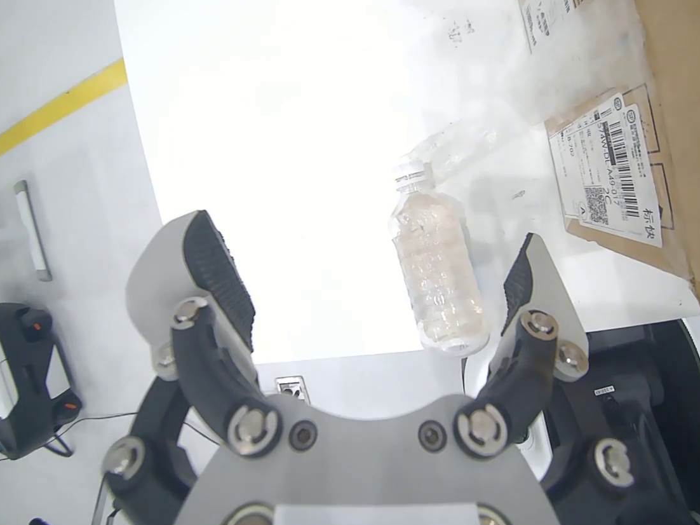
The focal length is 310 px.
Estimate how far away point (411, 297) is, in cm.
28.4
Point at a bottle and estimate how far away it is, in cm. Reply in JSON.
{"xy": [436, 276], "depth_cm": 28.2}
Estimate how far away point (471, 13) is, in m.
0.29
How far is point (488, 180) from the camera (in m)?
0.30
